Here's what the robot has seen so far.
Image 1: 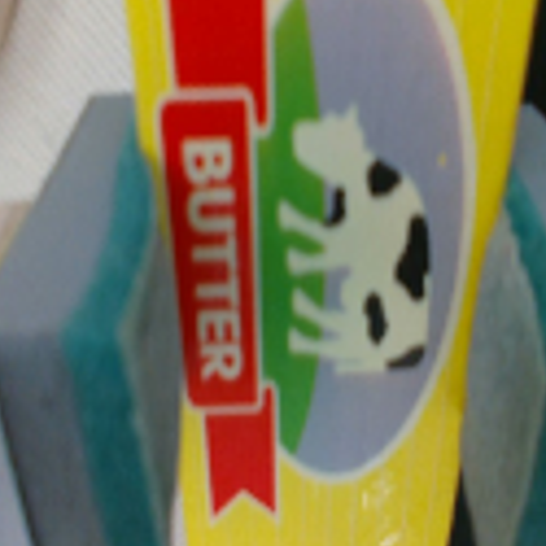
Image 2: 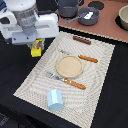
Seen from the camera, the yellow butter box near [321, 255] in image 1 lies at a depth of 6.5 cm.
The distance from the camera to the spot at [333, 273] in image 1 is 6.6 cm.
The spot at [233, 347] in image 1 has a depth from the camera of 6.9 cm.
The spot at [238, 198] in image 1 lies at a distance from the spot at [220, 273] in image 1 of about 0.8 cm.
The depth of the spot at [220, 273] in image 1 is 6.5 cm.
